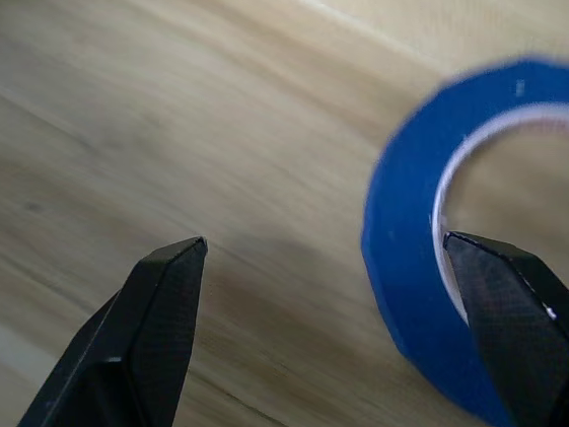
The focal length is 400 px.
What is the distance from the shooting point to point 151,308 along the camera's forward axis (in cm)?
6.8

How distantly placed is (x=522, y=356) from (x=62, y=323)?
111 millimetres

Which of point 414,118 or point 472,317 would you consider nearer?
point 472,317

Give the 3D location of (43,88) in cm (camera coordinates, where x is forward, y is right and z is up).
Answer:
(12.4, -7.6, 3.9)

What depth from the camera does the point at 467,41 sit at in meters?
0.14

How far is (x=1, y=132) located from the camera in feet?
0.40

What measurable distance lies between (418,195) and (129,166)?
0.285 ft

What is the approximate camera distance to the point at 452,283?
0.360 feet

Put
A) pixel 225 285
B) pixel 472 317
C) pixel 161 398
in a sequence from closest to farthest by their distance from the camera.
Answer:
pixel 161 398
pixel 472 317
pixel 225 285

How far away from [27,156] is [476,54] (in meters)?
0.15

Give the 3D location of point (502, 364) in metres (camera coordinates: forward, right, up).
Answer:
(0.078, 0.043, -0.030)

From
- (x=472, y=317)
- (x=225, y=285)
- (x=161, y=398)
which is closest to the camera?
(x=161, y=398)

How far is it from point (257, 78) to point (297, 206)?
1.77 inches

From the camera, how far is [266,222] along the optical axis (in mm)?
117

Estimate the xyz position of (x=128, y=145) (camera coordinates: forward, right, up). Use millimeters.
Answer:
(121, -48, 21)

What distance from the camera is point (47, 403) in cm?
5.7

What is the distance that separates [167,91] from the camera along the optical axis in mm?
126

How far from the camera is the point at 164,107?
12.5 cm

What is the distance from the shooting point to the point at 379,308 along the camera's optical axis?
0.359 ft

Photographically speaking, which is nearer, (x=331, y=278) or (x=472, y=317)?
(x=472, y=317)

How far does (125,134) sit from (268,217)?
0.169ft

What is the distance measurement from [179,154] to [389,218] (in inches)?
2.60

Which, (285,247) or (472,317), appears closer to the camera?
(472,317)
